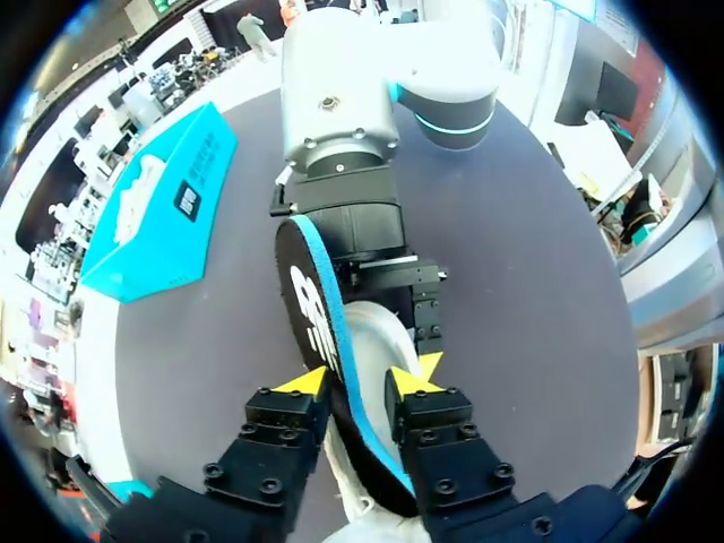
Operator: How much greater is the camera distance to the surface at 419,213 than to the surface at 501,356 in millimeters? Answer in a sentence.
Robot: The depth of the surface at 419,213 exceeds that of the surface at 501,356 by 81 mm.
Operator: Measure how far the surface at 434,398 and the surface at 241,387 are from each other. Measure in millimeters. Answer in a sentence.
Robot: The segment joining the surface at 434,398 and the surface at 241,387 has a length of 252 mm.
Operator: The surface at 257,356 — depth in millimeters? Answer in a sentence.
Robot: The surface at 257,356 lies at roughly 256 mm from the camera.
Operator: At what distance from the camera does the surface at 200,310 appear in millimeters? Tell me briefly.
Robot: The camera depth at the surface at 200,310 is 292 mm.
Operator: please estimate depth for the surface at 447,430
Measure in millimeters. Use a full sentence.
Robot: The distance from the camera to the surface at 447,430 comes out to 67 mm.
Operator: The surface at 501,356 and the surface at 257,356: distance in millimeters? Answer in a sentence.
Robot: Taking depth into account, the surface at 501,356 and the surface at 257,356 are 277 mm apart.
